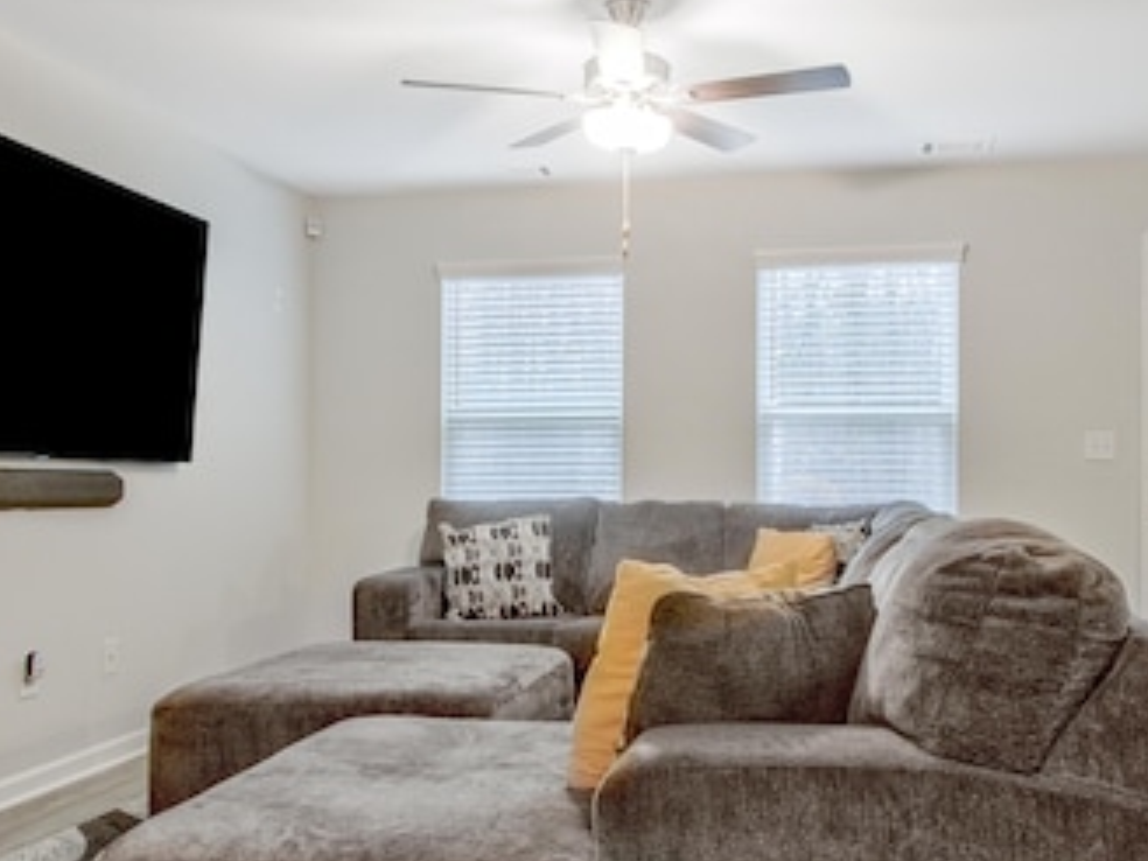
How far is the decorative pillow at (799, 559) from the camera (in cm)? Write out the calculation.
Edge pixels: (749, 558), (840, 560)
Physical size ≈ 20.0 cm
Apparent size = √((840 - 749)² + (560 - 558)²) = 91 px
Focal length ≈ 1180 px
Depth = focal length × physical size / apparent size = 1180 × 20.0 / 91 = 259.3 cm
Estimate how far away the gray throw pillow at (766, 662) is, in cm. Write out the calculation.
Edge pixels: (641, 665), (864, 654)
Physical size ≈ 33.8 cm
Apparent size = √((864 - 641)² + (665 - 654)²) = 223 px
Depth = focal length × physical size / apparent size = 1180 × 33.8 / 223 = 178.9 cm
